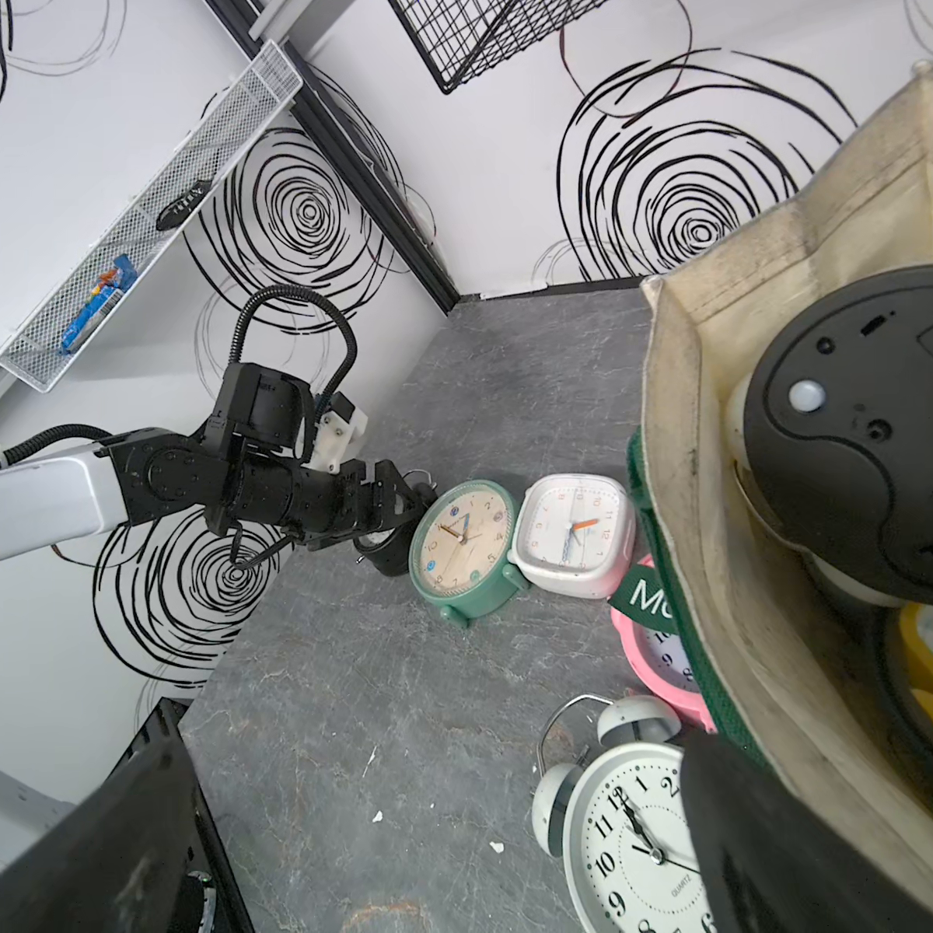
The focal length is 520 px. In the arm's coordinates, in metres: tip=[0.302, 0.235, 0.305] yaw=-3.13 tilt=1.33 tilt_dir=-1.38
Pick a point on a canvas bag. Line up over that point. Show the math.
Canvas bag: pixel (699, 403)
Going straight down, the gripper lands: below the image
Offset right in the image ≈ 0.069 m
Offset up in the image ≈ 0.141 m
Image right, in the arm's axes = (cos(yaw), sin(yaw)) = (cos(-3.13), sin(-3.13)) = (-1.000, -0.012)
Image up, in the arm's axes = (-sin(yaw), cos(yaw)) = (0.012, -1.000)
Move = offset right × image right + offset up × image up = 0.069 × (-1.000, -0.012) + 0.141 × (0.012, -1.000) = (-0.067, -0.142) m
Goal = tip + move = (0.302, 0.235) + (-0.067, -0.142) = (0.235, 0.093) m
Length of the move = √((-0.067)² + (-0.142)²) = 0.157 m
Already lined up (within 0.02 m)? 0.157 ≥ 0.02, so no
